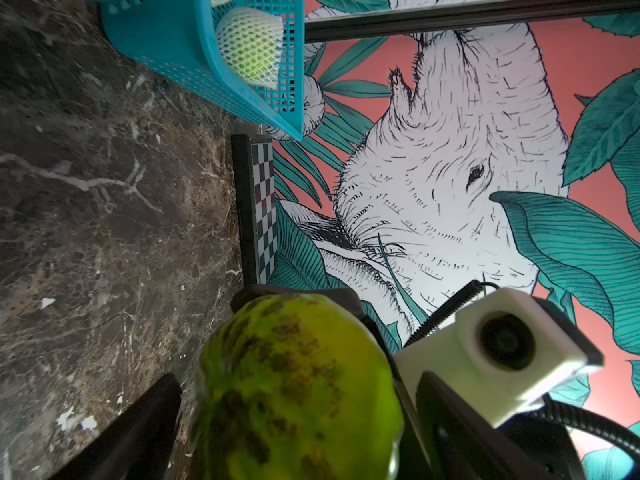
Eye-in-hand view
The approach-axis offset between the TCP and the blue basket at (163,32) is 0.156 metres.
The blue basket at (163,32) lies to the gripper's left.
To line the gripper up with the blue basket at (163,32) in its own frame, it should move 0.089 metres left and 0.119 metres up.
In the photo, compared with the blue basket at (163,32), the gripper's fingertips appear lower.
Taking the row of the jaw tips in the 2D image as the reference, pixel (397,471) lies below it.
